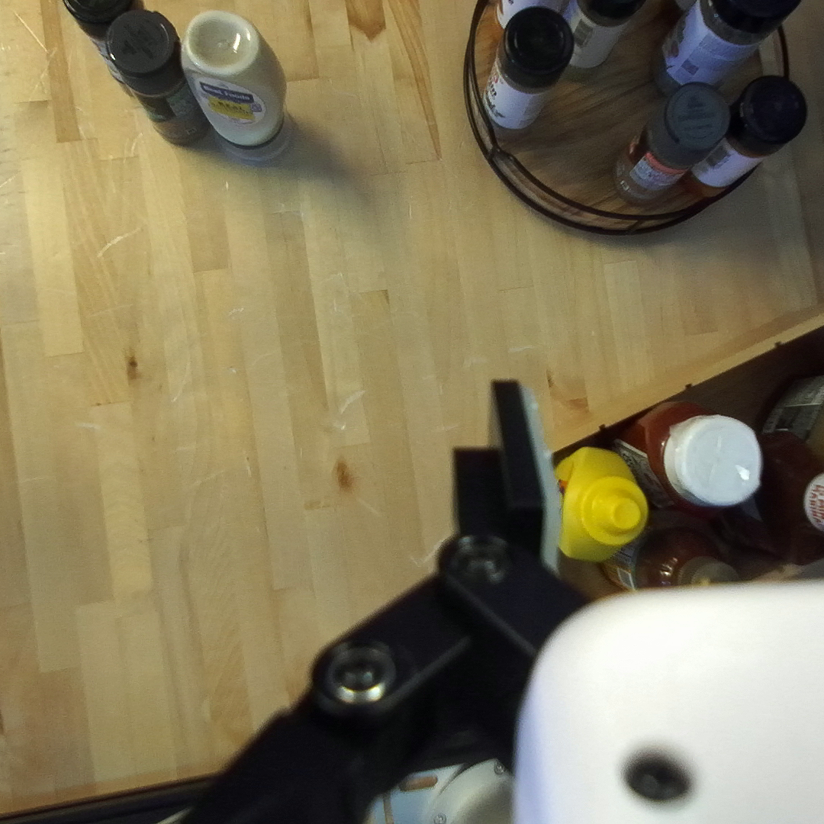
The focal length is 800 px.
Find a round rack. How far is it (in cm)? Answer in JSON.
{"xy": [552, 159], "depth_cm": 59.7}
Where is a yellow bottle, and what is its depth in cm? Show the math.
Position in the image: (603, 522)
Edge pixels: (599, 449), (605, 559)
Span in pixels = sqrt((605 - 599)^2 + (559 - 449)^2) = 110 px
True span ≈ 6.7 cm
Distance from the camera = focal length * true span / span in pixels = 800 * 6.7 / 110 = 48.7 cm
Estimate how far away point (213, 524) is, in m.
0.585
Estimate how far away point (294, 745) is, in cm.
9.6
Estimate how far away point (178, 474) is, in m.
0.585
